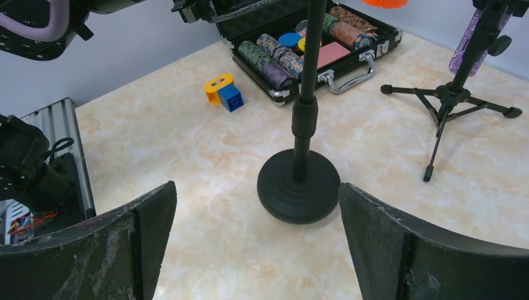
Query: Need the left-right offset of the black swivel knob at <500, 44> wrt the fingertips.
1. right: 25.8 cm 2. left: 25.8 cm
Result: 1. right: 25.8 cm
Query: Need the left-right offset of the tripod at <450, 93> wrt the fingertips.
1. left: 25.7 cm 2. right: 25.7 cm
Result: 2. right: 25.7 cm
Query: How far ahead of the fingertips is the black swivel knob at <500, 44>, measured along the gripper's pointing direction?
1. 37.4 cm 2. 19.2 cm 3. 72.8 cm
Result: 2. 19.2 cm
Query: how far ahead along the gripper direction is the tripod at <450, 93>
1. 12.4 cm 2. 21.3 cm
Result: 2. 21.3 cm
